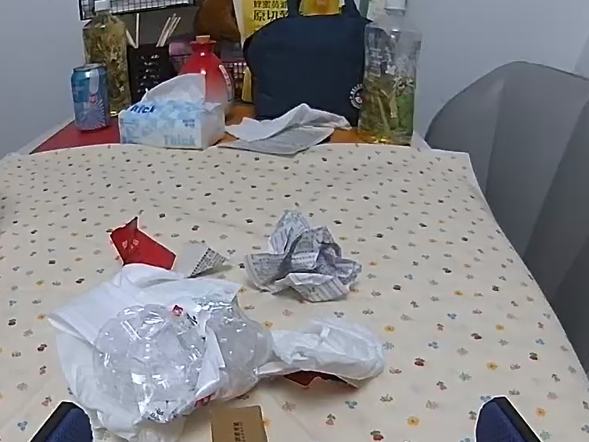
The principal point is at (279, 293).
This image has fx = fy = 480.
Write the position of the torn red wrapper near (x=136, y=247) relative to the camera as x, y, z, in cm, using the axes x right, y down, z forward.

[-12.7, -2.0, 41.0]

